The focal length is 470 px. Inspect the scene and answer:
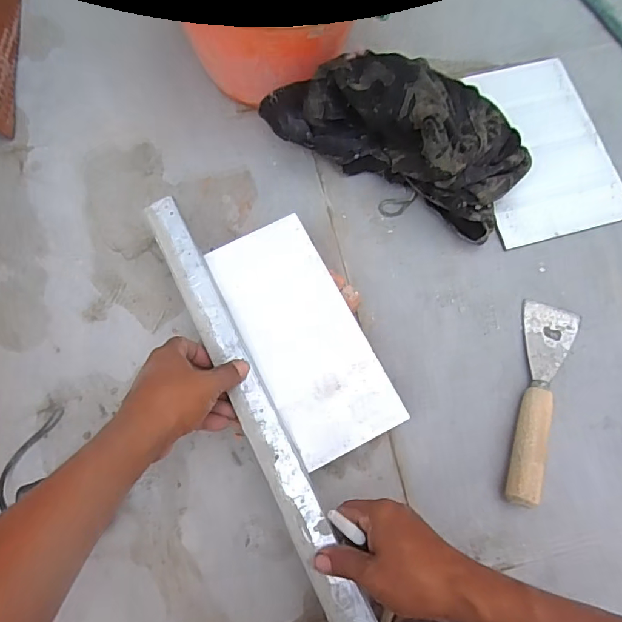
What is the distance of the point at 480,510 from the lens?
49.1cm

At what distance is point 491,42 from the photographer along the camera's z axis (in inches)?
25.68

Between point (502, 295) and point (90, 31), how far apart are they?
0.641 meters

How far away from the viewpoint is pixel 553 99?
2.025 ft

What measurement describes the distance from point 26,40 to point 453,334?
0.684m

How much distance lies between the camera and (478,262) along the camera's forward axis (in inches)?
22.29

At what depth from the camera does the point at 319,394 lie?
0.462m

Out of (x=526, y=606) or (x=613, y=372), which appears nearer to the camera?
(x=526, y=606)

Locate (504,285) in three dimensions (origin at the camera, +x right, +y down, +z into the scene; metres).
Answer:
(0.232, -0.030, 0.562)

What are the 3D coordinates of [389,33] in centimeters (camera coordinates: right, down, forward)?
(11.1, -39.3, 66.4)

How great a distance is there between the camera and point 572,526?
48.8cm

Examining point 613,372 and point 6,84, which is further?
point 6,84

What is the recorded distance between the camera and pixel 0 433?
0.502 m

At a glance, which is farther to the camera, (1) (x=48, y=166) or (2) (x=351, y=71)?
(1) (x=48, y=166)

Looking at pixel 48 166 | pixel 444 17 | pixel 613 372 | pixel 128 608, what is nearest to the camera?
pixel 128 608

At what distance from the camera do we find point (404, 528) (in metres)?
0.365

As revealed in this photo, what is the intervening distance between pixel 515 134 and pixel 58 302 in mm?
568

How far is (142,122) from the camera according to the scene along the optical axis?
1.969 feet

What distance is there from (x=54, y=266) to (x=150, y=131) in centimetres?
20.7

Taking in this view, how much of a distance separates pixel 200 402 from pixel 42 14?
2.041 feet

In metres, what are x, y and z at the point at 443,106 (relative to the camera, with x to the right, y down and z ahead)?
(0.136, -0.210, 0.483)

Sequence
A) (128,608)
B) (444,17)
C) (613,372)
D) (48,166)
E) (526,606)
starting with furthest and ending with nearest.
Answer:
(444,17), (48,166), (613,372), (128,608), (526,606)

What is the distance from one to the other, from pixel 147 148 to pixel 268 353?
320 mm
